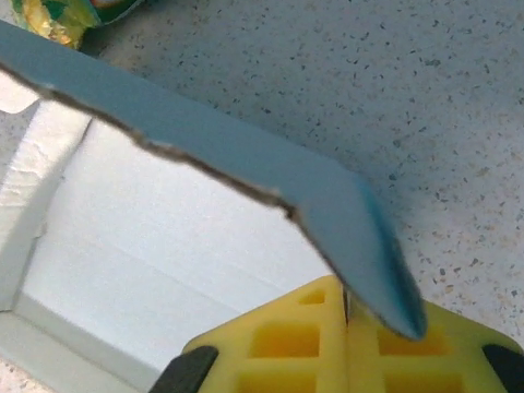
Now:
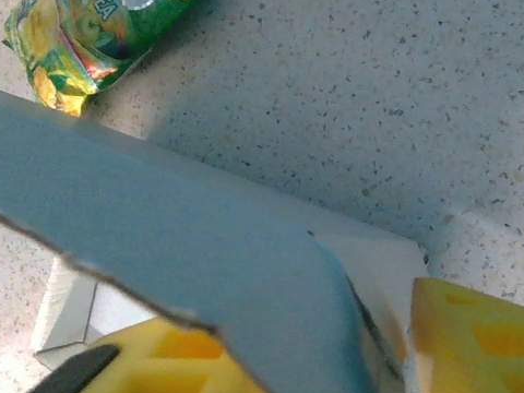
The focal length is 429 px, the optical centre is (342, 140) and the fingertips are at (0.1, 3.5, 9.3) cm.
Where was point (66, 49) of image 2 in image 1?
out of view
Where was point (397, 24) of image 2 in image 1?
out of view
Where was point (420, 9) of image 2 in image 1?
out of view
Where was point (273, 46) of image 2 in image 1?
out of view
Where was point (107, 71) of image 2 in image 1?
[113, 1]
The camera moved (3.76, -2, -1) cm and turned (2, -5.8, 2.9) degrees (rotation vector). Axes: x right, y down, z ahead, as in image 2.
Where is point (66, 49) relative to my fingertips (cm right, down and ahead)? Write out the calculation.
In image 1: out of view, so can't triangulate
Estimated depth ≈ 25.9 cm
Right of the camera ≈ -16.9 cm
Down from the camera ≈ -5.6 cm
From the fingertips = (right, down, depth) − fingertips = (-16.9, -5.6, 25.9) − (0.1, 3.5, 9.3) = (-17.0, -9.1, 16.6) cm
Is that point where the fingertips would close? no
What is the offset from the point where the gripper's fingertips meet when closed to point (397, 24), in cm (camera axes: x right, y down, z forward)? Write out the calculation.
In image 1: out of view, so can't triangulate
Estimated depth ≈ 22.7 cm
Right of the camera = (x − centre x) × depth / focal length = (397 − 342) × 22.7 / 429 = 2.9 cm
Down from the camera = (y − centre y) × depth / focal length = (24 − 140) × 22.7 / 429 = -6.1 cm
From the fingertips = (right, down, depth) − fingertips = (2.9, -6.1, 22.7) − (0.1, 3.5, 9.3) = (2.8, -9.6, 13.4) cm
Is that point where the fingertips would close? no
